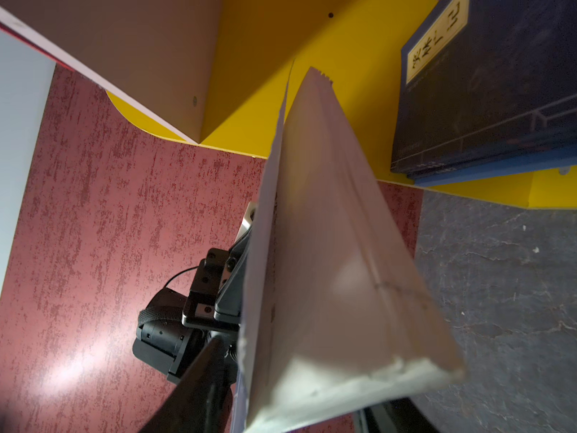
The distance between the lens and the spot at (x=423, y=162) is 215 mm.
The spot at (x=199, y=379) has a depth from the camera of 71 mm.
From the lens, the wall near (x=64, y=367) is about 573 mm away.
In this photo, of the spot at (x=500, y=21) and the spot at (x=14, y=85), the more distant one is the spot at (x=14, y=85).
The camera is separated from the spot at (x=504, y=192) by 283 mm.
The camera is separated from the spot at (x=524, y=251) by 292 mm.
The spot at (x=548, y=123) appears at a camera distance of 112 mm.
